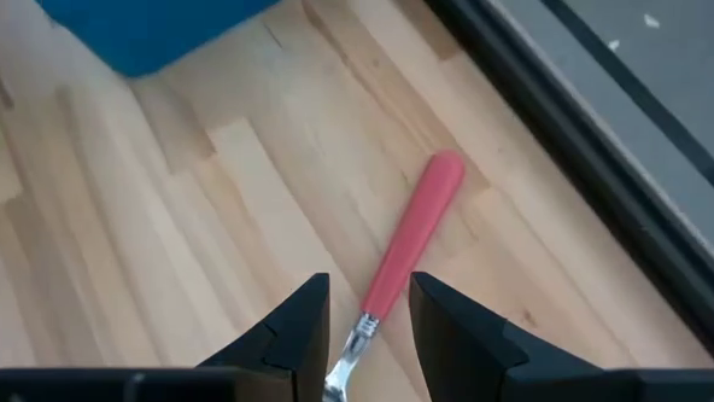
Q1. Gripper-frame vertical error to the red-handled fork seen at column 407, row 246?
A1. Down 0.9 inches.

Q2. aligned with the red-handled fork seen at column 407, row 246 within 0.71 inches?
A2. No.

